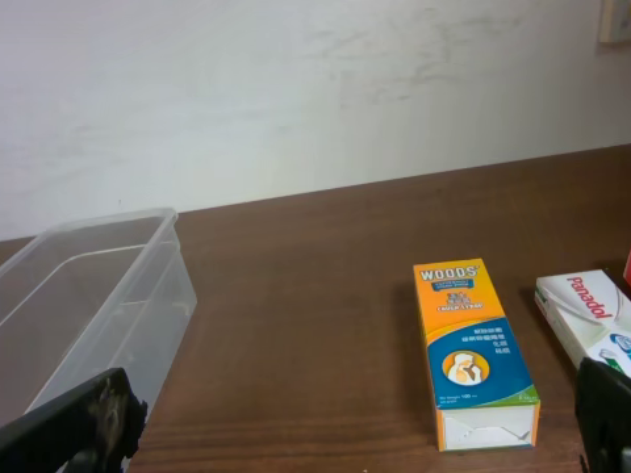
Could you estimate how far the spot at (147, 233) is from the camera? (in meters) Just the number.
0.414

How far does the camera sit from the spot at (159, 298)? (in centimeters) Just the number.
35.5

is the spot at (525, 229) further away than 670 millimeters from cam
No.

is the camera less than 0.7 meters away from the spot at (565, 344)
Yes.

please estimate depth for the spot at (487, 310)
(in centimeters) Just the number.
28.6

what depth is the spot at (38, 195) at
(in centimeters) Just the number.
65.7

